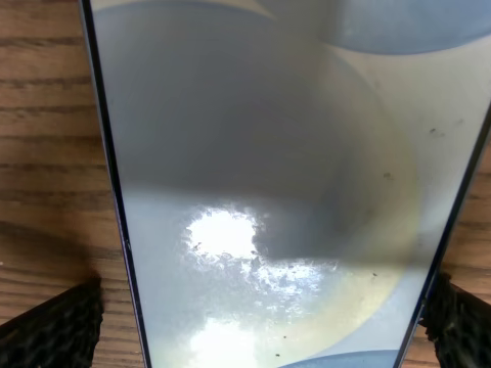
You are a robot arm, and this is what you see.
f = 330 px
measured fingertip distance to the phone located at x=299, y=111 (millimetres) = 57
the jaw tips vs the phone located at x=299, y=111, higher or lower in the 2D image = lower
